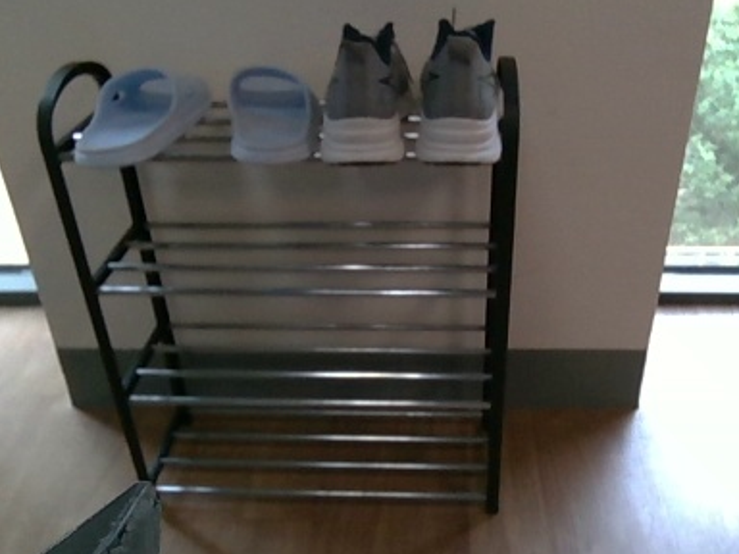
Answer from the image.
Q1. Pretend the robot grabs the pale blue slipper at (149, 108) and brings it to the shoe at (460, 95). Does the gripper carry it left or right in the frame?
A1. Right.

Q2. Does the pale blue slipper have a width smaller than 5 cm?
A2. Nope.

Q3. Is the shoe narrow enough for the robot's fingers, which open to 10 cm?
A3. Yep.

